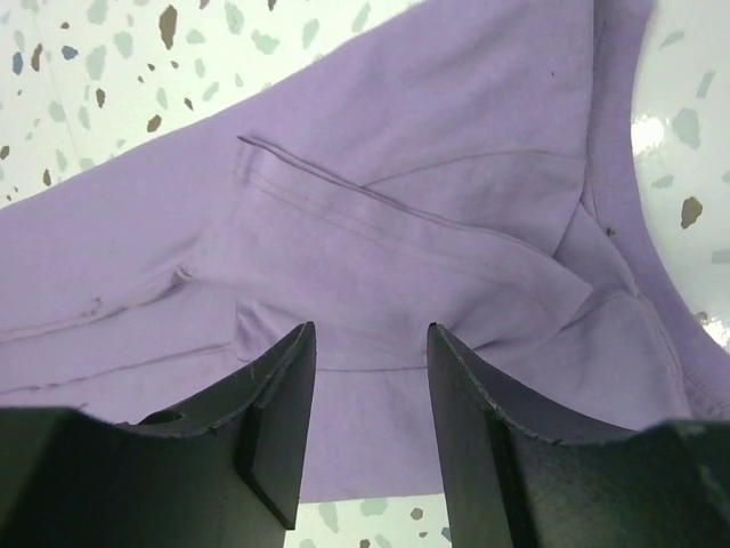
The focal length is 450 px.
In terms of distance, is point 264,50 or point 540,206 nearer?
point 540,206

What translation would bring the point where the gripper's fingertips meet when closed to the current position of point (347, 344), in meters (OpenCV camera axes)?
(-0.014, 0.018, 0.108)

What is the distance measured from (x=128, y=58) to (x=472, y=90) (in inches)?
9.07

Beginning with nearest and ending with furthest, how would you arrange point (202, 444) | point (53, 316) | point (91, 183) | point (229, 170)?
point (202, 444) < point (229, 170) < point (91, 183) < point (53, 316)

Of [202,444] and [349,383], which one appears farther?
[349,383]

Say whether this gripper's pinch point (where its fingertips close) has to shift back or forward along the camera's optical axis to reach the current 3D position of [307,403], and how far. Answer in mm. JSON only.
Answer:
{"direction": "back", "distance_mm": 18}

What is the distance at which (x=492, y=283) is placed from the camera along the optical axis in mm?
218

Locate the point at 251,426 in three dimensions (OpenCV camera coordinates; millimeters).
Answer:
(-20, 24, 74)

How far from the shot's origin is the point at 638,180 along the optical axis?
0.194 m

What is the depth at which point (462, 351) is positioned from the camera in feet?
0.379

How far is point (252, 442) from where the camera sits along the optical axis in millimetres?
74

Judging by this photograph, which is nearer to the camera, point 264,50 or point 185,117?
point 264,50

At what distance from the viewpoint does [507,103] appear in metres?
0.206

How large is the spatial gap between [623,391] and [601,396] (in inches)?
0.40

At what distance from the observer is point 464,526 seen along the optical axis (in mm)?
93

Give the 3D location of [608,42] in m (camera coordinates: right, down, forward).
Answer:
(0.101, -0.103, 0.192)

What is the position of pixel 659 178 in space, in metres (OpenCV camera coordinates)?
(0.123, -0.044, 0.191)

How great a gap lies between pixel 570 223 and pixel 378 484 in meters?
0.178

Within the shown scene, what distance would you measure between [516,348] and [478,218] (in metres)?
0.066

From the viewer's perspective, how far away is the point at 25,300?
361 mm

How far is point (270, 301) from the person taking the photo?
256 millimetres

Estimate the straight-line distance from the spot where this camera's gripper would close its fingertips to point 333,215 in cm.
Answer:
10.1

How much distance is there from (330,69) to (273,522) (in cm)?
21.3

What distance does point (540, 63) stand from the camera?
0.195 metres

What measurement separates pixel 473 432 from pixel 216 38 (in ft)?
0.905

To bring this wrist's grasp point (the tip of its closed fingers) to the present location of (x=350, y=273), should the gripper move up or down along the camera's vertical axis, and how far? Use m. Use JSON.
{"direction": "up", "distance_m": 0.022}

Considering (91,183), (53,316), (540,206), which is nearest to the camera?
(540,206)
